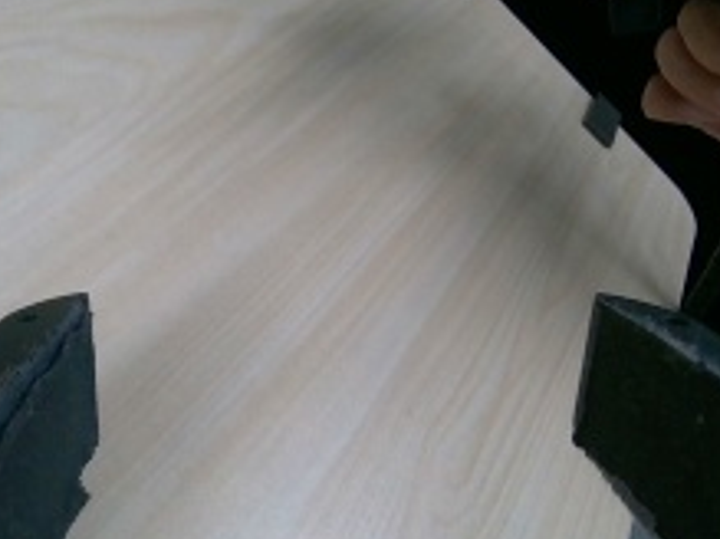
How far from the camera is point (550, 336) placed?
29.2 cm

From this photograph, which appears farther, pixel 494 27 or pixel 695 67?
pixel 494 27

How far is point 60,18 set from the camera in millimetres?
220

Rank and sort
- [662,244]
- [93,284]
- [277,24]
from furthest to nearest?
1. [662,244]
2. [277,24]
3. [93,284]

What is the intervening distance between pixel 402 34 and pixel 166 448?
245 mm

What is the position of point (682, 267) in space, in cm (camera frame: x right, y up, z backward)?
(16.8, 0.0, -39.7)

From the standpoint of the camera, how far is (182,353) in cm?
18.6

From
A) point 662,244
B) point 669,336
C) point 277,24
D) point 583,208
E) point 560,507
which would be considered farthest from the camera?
point 662,244

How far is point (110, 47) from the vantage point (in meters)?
0.227

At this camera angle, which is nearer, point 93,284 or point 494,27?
point 93,284

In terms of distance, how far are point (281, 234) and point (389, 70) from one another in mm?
127

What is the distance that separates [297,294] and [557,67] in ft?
0.925

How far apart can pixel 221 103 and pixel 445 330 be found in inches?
4.38

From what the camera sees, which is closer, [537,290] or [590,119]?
[537,290]

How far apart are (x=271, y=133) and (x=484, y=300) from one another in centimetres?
10.2

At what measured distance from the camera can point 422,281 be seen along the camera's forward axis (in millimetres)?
262

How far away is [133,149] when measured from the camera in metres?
0.211

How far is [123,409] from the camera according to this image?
0.167m

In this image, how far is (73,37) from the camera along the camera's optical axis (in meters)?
0.219

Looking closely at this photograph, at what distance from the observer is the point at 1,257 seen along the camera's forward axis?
16.7 centimetres

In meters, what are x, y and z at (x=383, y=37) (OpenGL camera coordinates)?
(0.009, 0.106, -0.334)

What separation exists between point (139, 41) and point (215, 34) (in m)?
0.034

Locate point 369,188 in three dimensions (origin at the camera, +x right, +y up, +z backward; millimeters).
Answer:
(3, 30, -271)
